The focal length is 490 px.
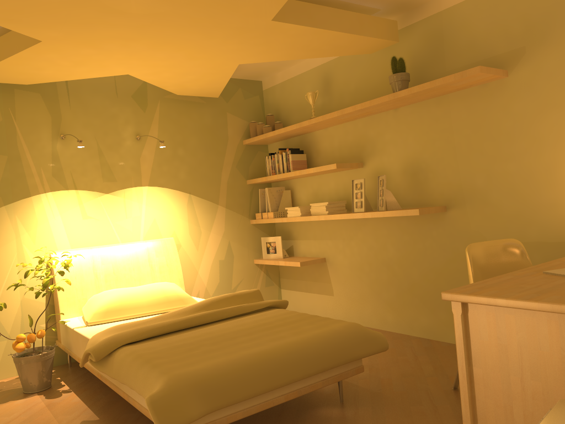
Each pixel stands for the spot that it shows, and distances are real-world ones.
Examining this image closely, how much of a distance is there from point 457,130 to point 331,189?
1.34m

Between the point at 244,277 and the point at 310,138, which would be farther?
the point at 244,277

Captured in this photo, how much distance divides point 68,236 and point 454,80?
3.07 meters

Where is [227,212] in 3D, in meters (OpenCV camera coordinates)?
(-0.54, 0.00, 4.77)

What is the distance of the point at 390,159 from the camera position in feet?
12.4

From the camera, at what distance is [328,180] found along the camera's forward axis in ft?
14.4

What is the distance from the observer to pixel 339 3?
3.30 m

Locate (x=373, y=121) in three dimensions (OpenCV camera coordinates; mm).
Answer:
(726, -722, 3891)

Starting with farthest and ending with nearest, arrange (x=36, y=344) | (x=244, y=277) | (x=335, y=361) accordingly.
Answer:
(x=244, y=277) → (x=36, y=344) → (x=335, y=361)

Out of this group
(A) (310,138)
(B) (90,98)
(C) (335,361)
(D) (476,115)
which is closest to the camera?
(C) (335,361)

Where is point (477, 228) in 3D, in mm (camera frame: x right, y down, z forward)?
(1289, 111, 3235)

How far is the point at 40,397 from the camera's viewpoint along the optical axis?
10.2ft

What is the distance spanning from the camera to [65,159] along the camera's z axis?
3921mm

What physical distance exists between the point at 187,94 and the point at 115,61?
112 centimetres

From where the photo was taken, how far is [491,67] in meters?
2.88

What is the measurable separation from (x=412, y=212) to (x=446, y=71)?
38.9 inches

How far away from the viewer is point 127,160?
4.21m

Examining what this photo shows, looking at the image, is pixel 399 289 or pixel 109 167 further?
pixel 109 167

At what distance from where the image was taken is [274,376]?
217cm

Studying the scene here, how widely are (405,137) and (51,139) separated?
275cm

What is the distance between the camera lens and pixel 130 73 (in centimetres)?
359

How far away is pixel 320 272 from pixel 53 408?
246 centimetres

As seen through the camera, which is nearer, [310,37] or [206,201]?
[310,37]
